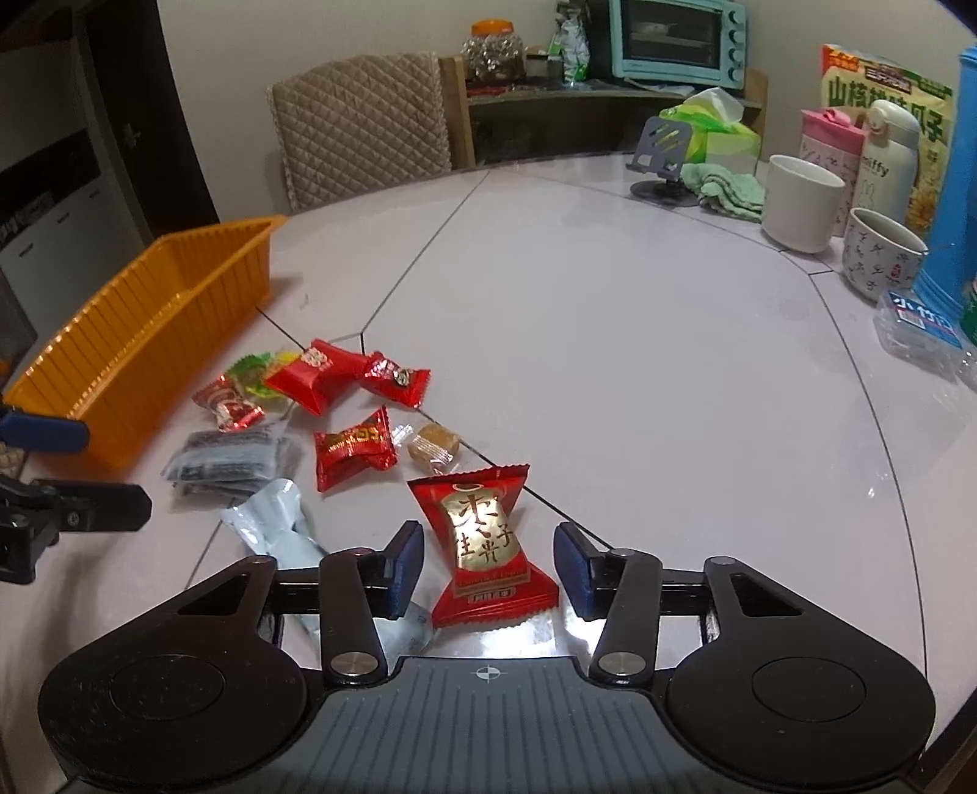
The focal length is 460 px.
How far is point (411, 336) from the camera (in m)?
0.313
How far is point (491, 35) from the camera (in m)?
0.875
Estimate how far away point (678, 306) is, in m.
0.311
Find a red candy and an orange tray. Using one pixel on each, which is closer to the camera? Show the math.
Red candy: at (466, 508), depth ~ 17.5 cm
Orange tray: at (116, 371), depth ~ 22.1 cm
Depths: 17.5 < 22.1
Answer: red candy
